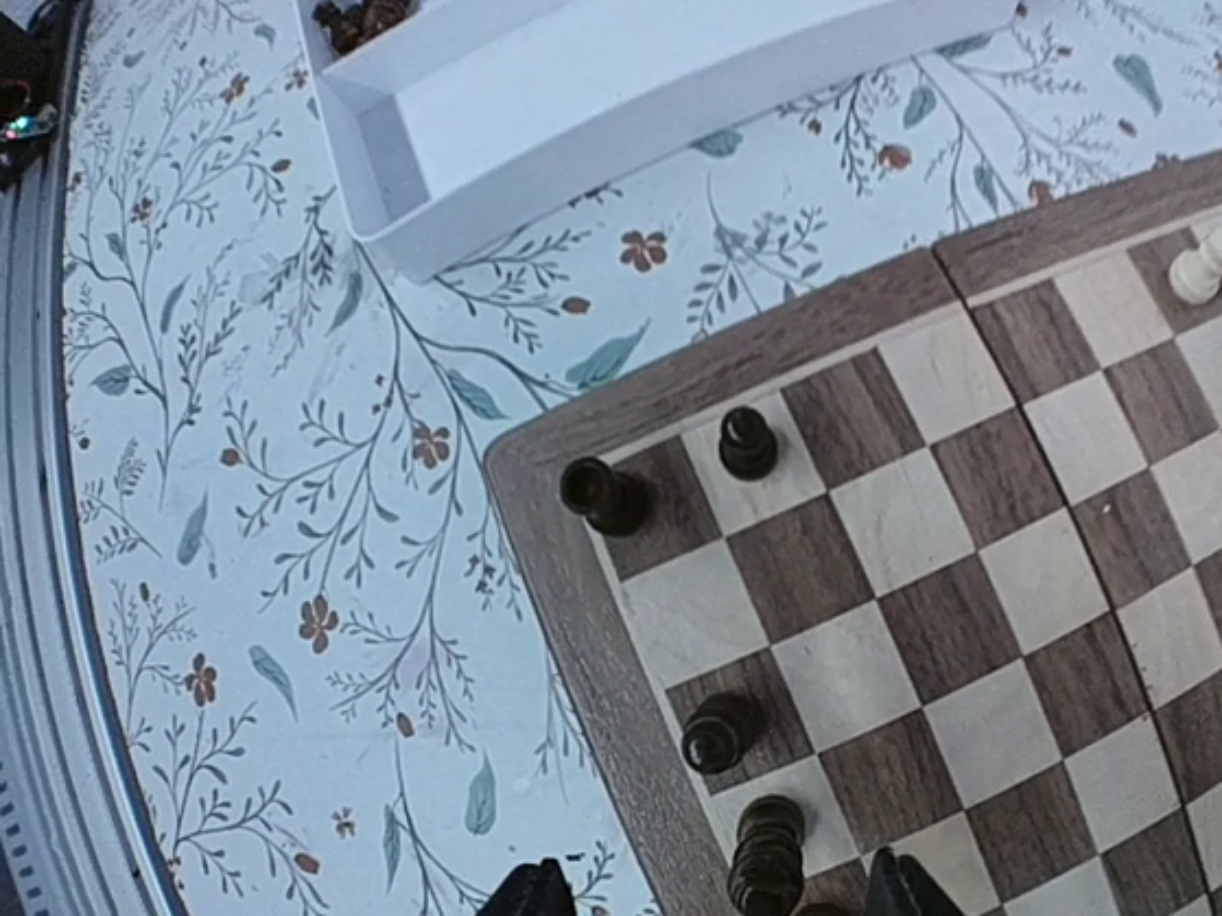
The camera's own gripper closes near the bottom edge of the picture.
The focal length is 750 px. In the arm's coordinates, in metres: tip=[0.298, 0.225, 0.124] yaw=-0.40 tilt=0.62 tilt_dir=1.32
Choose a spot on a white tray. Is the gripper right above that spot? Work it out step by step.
White tray: at (492, 108)
Spot straight below the gripper: (748, 775)
Error right in the picture ≈ -0.091 m
Error up in the picture ≈ 0.236 m
Picture right, in the arm's axes = (cos(yaw), sin(yaw)) = (cos(-0.40), sin(-0.40)) = (0.921, -0.389)
Picture up, in the arm's axes = (-sin(yaw), cos(yaw)) = (0.389, 0.921)
Move = error right × picture right + error up × picture up = -0.091 × (0.921, -0.389) + 0.236 × (0.389, 0.921) = (0.008, 0.253) m
Goal = tip + move = (0.298, 0.225) + (0.008, 0.253) = (0.306, 0.478) m
Distance to move = √(0.008² + 0.253²) = 0.253 m
Lined up (within 0.02 m)? 0.253 ≥ 0.02, so no
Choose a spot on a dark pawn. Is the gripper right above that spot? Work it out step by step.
Dark pawn: at (615, 501)
Spot straight below the gripper: (748, 775)
Error right in the picture ≈ -0.029 m
Error up in the picture ≈ 0.068 m
Picture right, in the arm's axes = (cos(yaw), sin(yaw)) = (cos(-0.40), sin(-0.40)) = (0.921, -0.389)
Picture up, in the arm's axes = (-sin(yaw), cos(yaw)) = (0.389, 0.921)
Move = error right × picture right + error up × picture up = -0.029 × (0.921, -0.389) + 0.068 × (0.389, 0.921) = (0.000, 0.074) m
Goal = tip + move = (0.298, 0.225) + (0.000, 0.074) = (0.298, 0.299) m
Distance to move = √(0.000² + 0.074²) = 0.074 m
Lined up (within 0.02 m)? 0.074 ≥ 0.02, so no
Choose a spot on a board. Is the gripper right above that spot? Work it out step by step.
Board: at (1017, 615)
Spot straight below the gripper: (748, 775)
Error right in the picture ≈ 0.072 m
Error up in the picture ≈ 0.038 m
Picture right, in the arm's axes = (cos(yaw), sin(yaw)) = (cos(-0.40), sin(-0.40)) = (0.921, -0.389)
Picture up, in the arm's axes = (-sin(yaw), cos(yaw)) = (0.389, 0.921)
Move = error right × picture right + error up × picture up = 0.072 × (0.921, -0.389) + 0.038 × (0.389, 0.921) = (0.081, 0.007) m
Goal = tip + move = (0.298, 0.225) + (0.081, 0.007) = (0.379, 0.232) m
Distance to move = √(0.081² + 0.007²) = 0.081 m
Lined up (within 0.02 m)? 0.081 ≥ 0.02, so no
